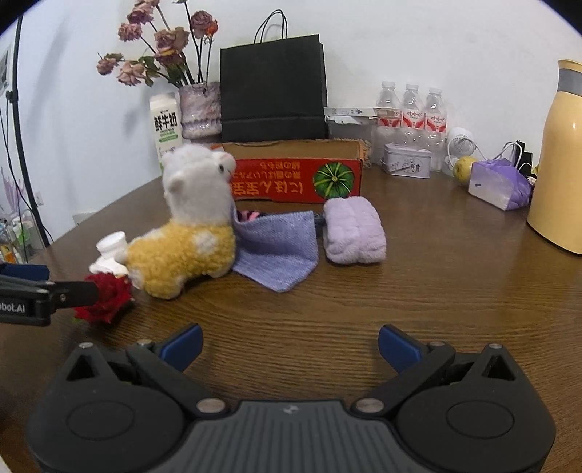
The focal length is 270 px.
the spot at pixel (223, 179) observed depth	0.21 m
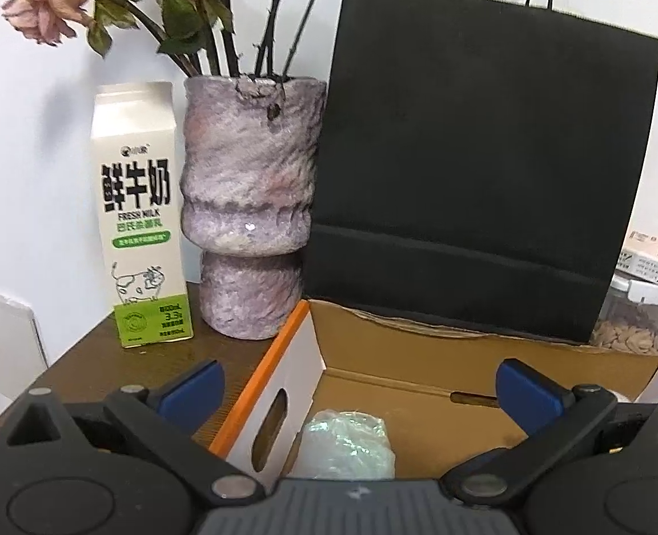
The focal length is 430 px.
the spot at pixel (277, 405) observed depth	0.27 m
